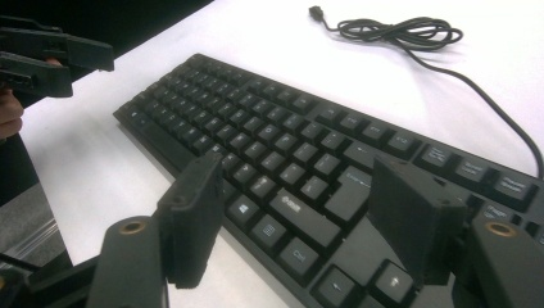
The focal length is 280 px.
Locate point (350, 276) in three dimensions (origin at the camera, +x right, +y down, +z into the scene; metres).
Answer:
(0.039, 0.059, 0.135)

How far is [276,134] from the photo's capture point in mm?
213

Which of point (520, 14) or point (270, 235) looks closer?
point (270, 235)

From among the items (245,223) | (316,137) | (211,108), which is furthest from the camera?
(211,108)

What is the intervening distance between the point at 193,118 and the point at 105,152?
10.7cm

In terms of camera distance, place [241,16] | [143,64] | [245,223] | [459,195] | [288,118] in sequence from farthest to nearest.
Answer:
[241,16]
[143,64]
[288,118]
[245,223]
[459,195]

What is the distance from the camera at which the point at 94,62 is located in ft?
0.919

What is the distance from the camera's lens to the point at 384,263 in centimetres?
13.4

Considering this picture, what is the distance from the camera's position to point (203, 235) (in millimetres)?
76

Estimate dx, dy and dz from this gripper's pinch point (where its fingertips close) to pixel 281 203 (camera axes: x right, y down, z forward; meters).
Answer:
(-0.003, 0.021, 0.058)

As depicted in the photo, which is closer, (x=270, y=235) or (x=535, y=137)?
(x=270, y=235)

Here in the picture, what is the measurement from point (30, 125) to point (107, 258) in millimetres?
431

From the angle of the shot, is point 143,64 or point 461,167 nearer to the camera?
point 461,167

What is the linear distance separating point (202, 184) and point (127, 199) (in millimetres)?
188

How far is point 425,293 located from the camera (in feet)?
0.402

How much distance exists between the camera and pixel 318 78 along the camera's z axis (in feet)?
0.906

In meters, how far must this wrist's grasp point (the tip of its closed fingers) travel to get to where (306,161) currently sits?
0.074

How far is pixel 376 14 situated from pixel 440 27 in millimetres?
98

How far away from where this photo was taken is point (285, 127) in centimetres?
21.7

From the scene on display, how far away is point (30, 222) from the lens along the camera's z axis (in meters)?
1.171

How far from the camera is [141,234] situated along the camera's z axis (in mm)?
64

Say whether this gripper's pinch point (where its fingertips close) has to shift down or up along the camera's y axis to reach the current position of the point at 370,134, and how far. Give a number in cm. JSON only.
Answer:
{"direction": "up", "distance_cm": 2.2}

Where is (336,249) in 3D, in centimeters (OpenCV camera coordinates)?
(3.5, 5.0, 14.7)

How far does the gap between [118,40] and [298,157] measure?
1.605 feet

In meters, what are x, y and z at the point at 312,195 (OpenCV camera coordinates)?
(0.025, 0.024, 0.167)

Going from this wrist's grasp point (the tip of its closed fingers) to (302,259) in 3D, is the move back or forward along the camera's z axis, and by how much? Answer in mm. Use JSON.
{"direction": "forward", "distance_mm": 32}

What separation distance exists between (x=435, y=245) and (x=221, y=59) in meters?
0.338
